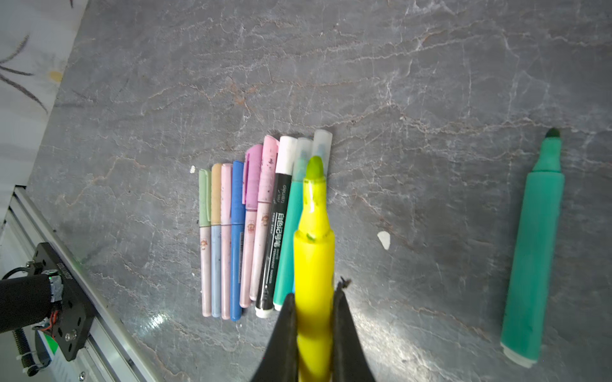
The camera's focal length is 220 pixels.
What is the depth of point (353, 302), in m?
0.163
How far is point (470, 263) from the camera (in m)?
0.138
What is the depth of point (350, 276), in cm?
16.6
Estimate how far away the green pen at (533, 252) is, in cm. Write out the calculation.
True span ≈ 12.4 cm
Edge pixels: (517, 363), (551, 128)
Span in the image = sqrt((551 - 517)^2 + (363 - 128)^2) = 237 px
Depth = focal length * true span / span in the image = 220 * 12.4 / 237 = 11.5 cm
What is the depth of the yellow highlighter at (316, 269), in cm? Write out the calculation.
True span ≈ 1.4 cm
Edge pixels: (294, 269), (333, 269)
Span in the image = 333 - 294 = 39 px
Depth = focal length * true span / span in the image = 220 * 1.4 / 39 = 7.9 cm
